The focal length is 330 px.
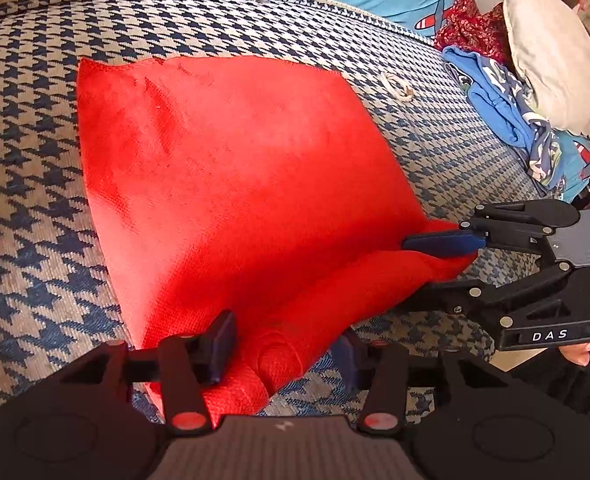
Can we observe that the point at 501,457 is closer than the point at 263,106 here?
Yes

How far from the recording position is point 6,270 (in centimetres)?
11.4

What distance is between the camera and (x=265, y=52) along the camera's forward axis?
288mm

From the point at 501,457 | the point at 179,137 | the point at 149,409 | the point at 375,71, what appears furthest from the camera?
the point at 375,71

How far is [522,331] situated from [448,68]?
662mm

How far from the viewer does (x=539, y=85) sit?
0.492 metres

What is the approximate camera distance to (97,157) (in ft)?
0.475

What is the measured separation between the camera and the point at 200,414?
0.197ft

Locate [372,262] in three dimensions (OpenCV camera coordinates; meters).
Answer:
(0.043, 0.012, 0.178)

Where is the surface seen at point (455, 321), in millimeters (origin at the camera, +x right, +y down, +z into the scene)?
(132, 65, 240)

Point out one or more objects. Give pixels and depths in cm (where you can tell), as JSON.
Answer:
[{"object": "blue-and-white houndstooth bed cover", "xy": [16, 206], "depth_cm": 12.8}, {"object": "grey pillow", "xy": [553, 60]}, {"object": "red fabric shopping bag", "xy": [237, 170], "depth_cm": 17.8}]

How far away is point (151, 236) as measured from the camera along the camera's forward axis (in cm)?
14.3

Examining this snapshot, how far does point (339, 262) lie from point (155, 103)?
0.471 ft

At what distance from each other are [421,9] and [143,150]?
76.8 centimetres

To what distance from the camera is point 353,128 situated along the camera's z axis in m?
0.238

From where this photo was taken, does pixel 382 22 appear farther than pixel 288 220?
Yes

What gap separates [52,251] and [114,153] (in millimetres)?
60

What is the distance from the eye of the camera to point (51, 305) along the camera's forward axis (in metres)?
0.121
